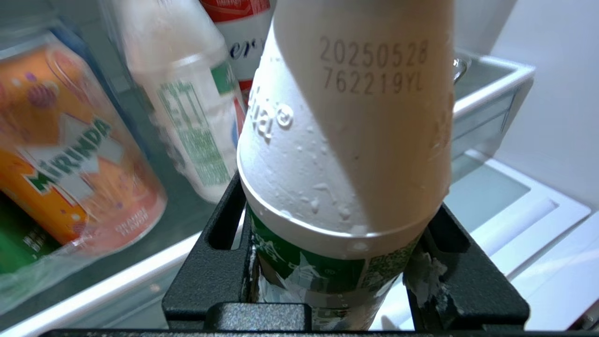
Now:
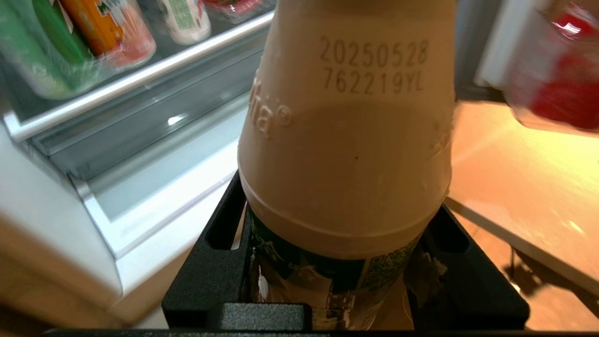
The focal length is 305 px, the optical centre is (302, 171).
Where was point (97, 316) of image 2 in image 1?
out of view
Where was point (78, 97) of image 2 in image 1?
out of view
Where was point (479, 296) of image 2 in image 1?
on the gripper
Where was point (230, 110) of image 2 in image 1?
hidden
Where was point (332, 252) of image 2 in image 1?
on the gripper
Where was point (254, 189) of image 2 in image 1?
on the gripper
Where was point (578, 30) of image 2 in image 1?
out of view
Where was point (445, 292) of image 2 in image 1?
on the gripper
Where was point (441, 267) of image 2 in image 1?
on the gripper
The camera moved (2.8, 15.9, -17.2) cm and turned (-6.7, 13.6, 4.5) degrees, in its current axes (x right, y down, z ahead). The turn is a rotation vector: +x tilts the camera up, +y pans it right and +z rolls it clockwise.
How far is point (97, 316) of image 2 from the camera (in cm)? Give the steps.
In image 1: out of view, so can't triangulate
Depth ≈ 26.2 cm
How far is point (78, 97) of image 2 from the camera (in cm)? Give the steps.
In image 1: out of view, so can't triangulate
Depth ≈ 30.9 cm
